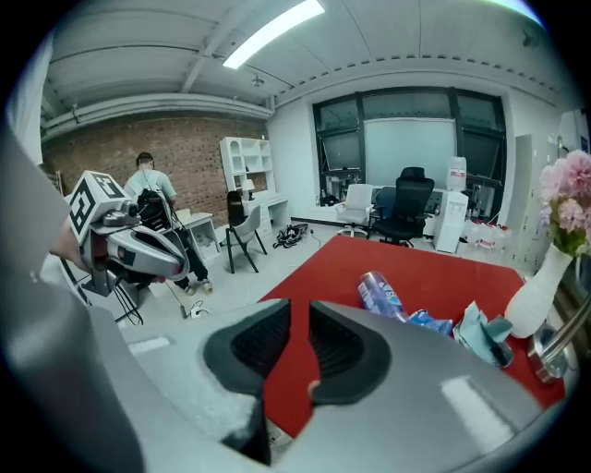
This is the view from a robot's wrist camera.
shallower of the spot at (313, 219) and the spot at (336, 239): the spot at (336, 239)
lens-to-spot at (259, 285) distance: 1.5 m
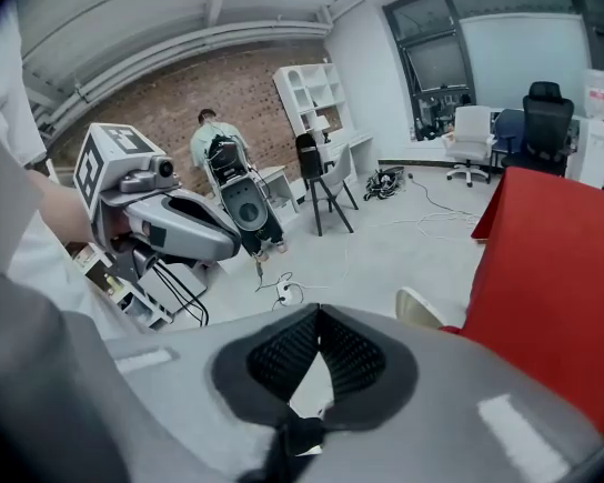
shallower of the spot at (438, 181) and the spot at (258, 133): the spot at (438, 181)
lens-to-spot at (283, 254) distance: 1.8 m
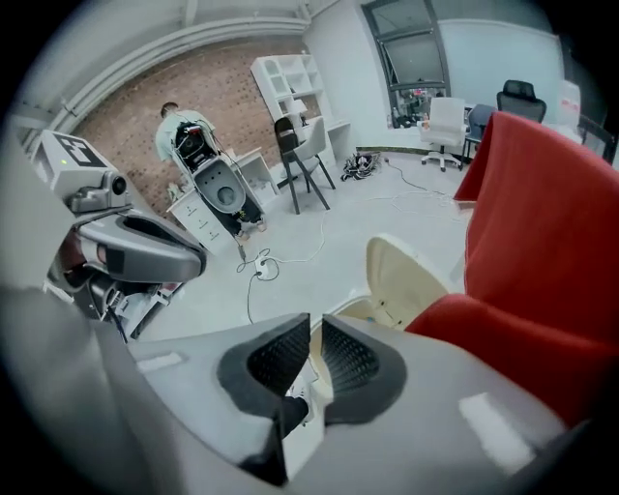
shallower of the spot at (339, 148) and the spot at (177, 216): the spot at (177, 216)
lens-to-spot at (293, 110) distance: 1.5 m
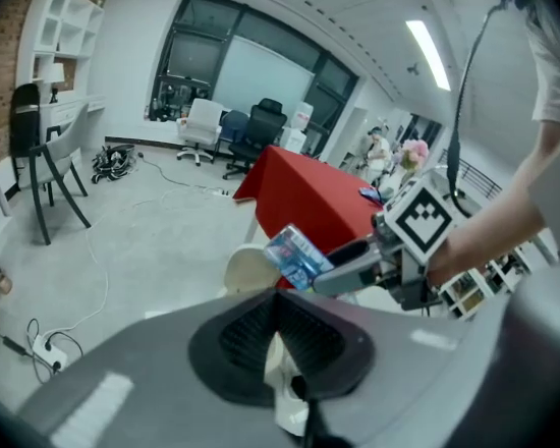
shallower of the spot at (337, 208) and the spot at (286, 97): the spot at (337, 208)
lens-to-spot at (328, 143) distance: 3.3 m
